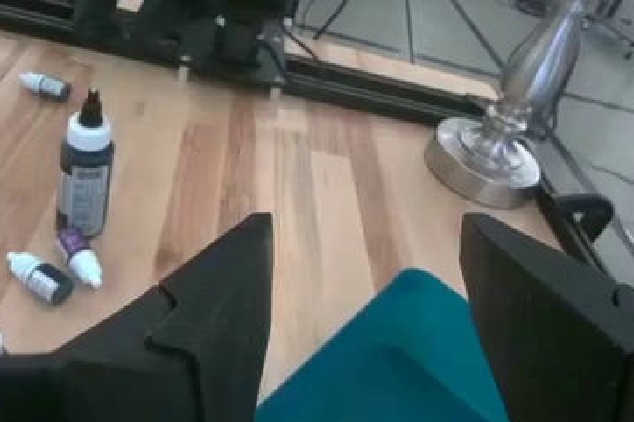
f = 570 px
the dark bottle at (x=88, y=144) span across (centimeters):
3.2
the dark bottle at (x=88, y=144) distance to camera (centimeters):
37.2
